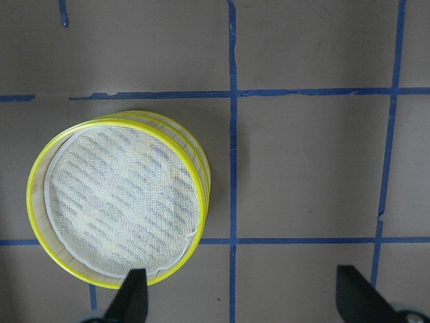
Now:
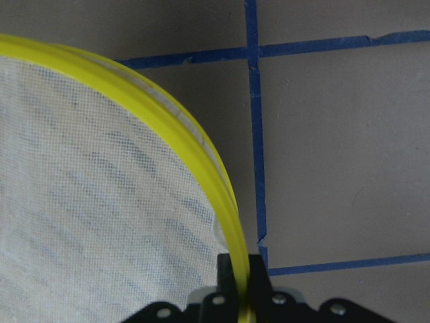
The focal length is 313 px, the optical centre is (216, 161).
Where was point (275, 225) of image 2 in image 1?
[391, 205]
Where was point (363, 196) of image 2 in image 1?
out of view
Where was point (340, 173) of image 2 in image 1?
out of view
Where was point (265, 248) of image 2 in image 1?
[382, 222]
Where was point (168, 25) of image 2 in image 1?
[346, 71]
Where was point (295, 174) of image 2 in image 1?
[410, 171]
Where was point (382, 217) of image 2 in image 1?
out of view
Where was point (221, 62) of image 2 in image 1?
[374, 96]
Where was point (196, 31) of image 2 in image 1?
[362, 76]
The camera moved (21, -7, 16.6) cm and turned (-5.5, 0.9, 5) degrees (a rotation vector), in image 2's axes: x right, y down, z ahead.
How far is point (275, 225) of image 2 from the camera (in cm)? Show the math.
In image 1: (391, 205)
Lens distortion: small
Corrected for the turn = (391, 205) rotated by (5.5, -0.9, -5) degrees = (385, 160)
Disparity in x = 385 − 275 = 110 px
Pixels from centre = 385 − 216 = 169 px
Depth = (focal length × move right − pixels from centre × move ahead) / disparity = (313 × 21 − 169 × 16.6) / 110 = (6573 − 2805.4) / 110 = 3767.6 / 110 = 34.3 cm
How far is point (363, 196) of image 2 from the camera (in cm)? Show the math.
In image 1: out of view, so can't triangulate
Depth by eye ≈ 32.7 cm
